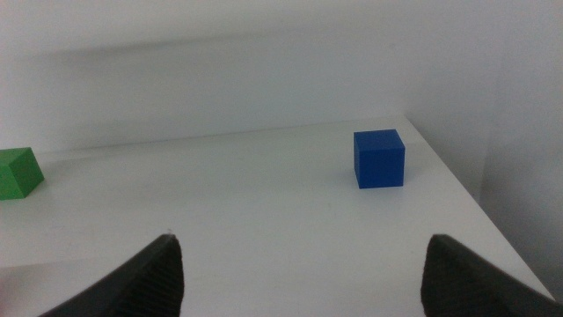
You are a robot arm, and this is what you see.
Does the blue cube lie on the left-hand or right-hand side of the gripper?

Right.

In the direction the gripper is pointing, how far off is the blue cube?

About 318 millimeters.

